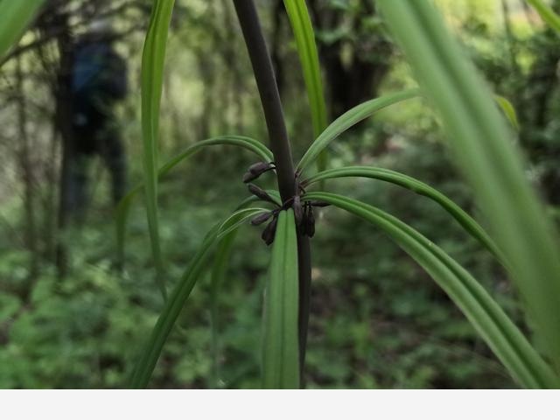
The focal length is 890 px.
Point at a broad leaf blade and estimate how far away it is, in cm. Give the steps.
Position in the image: (282, 311)
Edge pixels: (278, 388), (285, 211)
Apparent size = √((285 − 278)² + (388 − 211)²) = 177 px
True size ≈ 5.7 cm
Distance from the camera = focal length × true size / apparent size = 890 × 5.7 / 177 = 28.7 cm
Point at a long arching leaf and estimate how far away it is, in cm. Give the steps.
Position in the image: (460, 294)
Edge pixels: (310, 192), (556, 387)
Apparent size = √((556 − 310)² + (387 − 192)²) = 314 px
True size ≈ 10.3 cm
Distance from the camera = focal length × true size / apparent size = 890 × 10.3 / 314 = 29.2 cm
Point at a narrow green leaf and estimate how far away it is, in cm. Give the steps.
Position in the image: (417, 189)
Edge pixels: (318, 173), (503, 257)
Apparent size = √((503 − 318)² + (257 − 173)²) = 203 px
True size ≈ 7.6 cm
Distance from the camera = focal length × true size / apparent size = 890 × 7.6 / 203 = 33.3 cm
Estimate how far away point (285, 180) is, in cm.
32.5
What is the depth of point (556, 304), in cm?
22.0
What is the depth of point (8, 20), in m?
0.249
